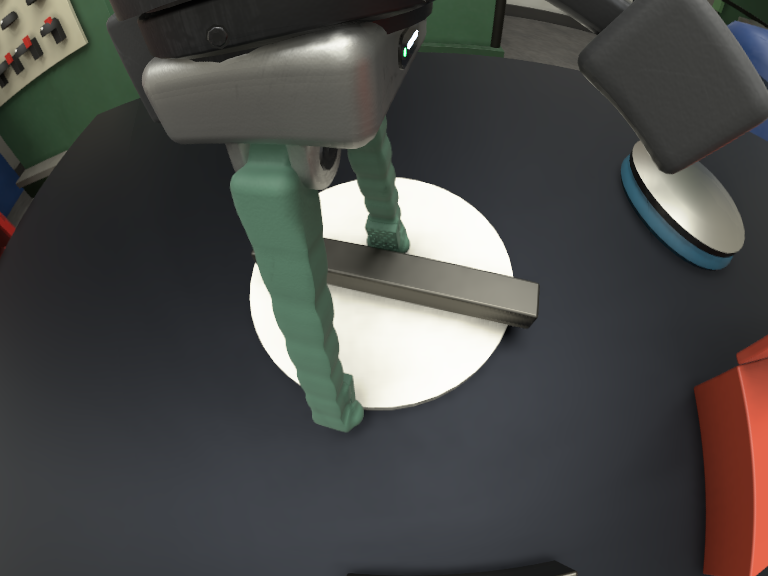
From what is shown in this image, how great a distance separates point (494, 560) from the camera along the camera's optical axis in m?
0.141

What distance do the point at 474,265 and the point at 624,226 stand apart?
16.4cm

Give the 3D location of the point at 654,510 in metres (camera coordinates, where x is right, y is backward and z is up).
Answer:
(0.176, -0.138, -0.145)

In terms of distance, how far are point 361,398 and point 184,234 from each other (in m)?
0.214

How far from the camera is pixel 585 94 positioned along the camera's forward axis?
0.370 meters

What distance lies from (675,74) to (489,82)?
1.419 ft

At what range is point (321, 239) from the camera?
8.3 cm

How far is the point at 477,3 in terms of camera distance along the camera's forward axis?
1.527m

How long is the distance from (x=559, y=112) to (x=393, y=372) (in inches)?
14.43

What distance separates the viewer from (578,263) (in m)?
0.233

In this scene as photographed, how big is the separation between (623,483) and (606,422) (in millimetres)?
44

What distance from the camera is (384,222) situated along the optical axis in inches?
7.31

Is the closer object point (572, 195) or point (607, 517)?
point (607, 517)

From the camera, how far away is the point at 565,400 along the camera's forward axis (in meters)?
0.184

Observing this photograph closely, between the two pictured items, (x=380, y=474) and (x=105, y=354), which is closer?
(x=380, y=474)

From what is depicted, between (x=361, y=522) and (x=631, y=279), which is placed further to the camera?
(x=631, y=279)

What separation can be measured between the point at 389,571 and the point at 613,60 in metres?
0.218

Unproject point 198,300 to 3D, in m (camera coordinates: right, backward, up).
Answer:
(-0.140, -0.231, -0.009)

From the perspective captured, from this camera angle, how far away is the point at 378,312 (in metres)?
0.203

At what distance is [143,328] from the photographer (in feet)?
0.726

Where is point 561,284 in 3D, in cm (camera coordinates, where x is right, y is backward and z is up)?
(12.8, -22.4, 0.3)
